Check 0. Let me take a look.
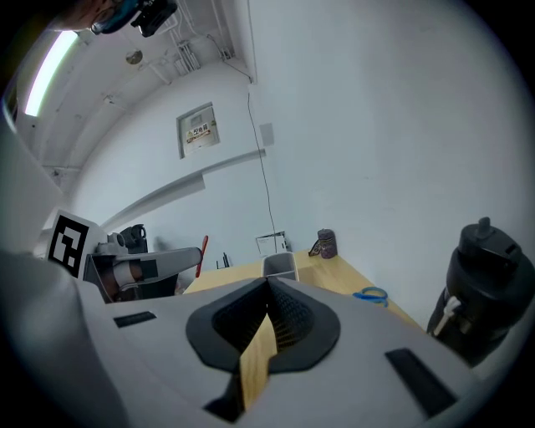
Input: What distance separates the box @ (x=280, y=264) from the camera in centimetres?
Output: 37.0
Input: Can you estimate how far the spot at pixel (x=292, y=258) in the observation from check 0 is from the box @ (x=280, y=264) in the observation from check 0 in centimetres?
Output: 4.5
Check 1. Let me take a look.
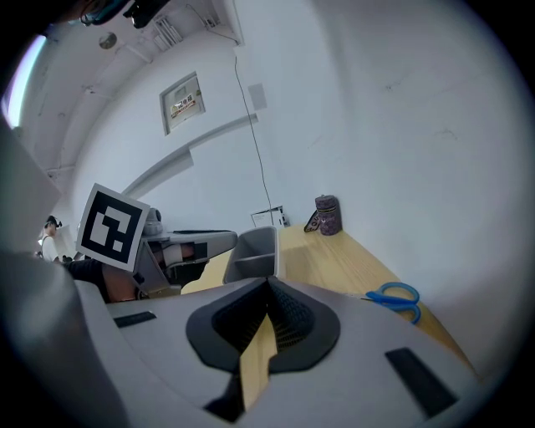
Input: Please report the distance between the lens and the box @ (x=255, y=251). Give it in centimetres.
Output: 28.0
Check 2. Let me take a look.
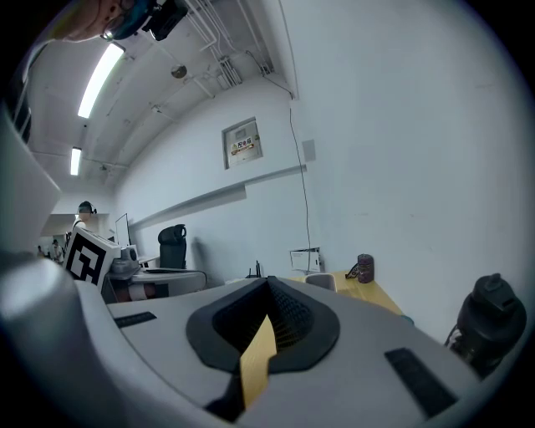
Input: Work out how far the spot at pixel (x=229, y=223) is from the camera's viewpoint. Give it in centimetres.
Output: 147.1
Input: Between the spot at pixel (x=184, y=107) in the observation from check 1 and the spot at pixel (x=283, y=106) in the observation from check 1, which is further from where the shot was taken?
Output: spot at pixel (x=184, y=107) in the observation from check 1
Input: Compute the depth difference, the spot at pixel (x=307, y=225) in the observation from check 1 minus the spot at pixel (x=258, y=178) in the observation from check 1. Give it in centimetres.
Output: -67.4
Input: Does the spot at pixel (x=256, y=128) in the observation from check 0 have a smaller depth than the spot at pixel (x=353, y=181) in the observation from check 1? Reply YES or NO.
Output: NO.
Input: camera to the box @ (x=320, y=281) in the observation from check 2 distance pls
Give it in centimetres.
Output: 36.1
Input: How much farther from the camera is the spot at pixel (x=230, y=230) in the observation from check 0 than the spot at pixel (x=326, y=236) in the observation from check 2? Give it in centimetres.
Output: 17.2
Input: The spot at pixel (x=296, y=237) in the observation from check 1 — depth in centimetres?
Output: 36.0
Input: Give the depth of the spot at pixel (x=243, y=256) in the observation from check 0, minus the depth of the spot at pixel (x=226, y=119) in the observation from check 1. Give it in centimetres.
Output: 41.3
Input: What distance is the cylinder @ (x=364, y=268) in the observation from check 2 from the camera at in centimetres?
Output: 35.9
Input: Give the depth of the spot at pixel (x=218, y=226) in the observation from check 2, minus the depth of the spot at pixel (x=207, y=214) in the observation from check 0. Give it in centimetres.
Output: 25.5
